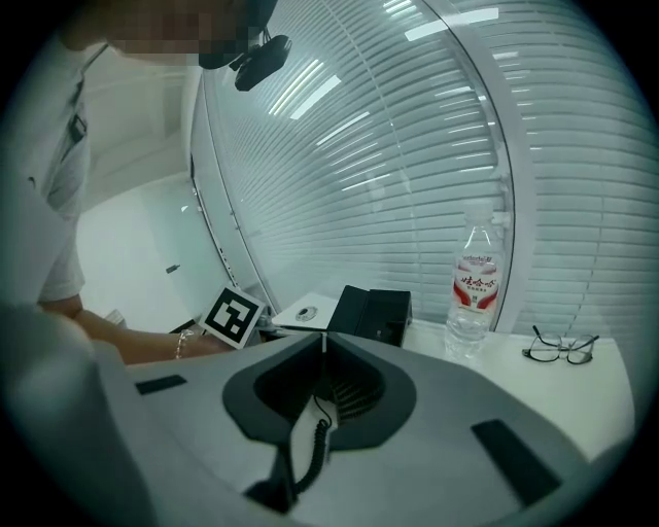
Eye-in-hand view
Estimate the distance between the camera and point (435, 219).
Answer:
around 0.233 metres
I'm trying to tell which is farther from the camera, point (302, 315) or point (284, 207).
Answer:
point (284, 207)
Report the point-to-point distance between point (457, 212) and point (284, 207).
Answer:
around 0.468 metres
What's the distance from my viewpoint to point (357, 150)?
Answer:
around 0.266 metres
What's the range from the camera to point (457, 212)?
Answer:
around 0.203 metres
Say which is nearer to the lens: point (454, 194) or point (224, 205).
Answer:
point (454, 194)
What's the spatial distance between point (357, 150) and point (302, 315)?
Answer:
around 0.424 metres
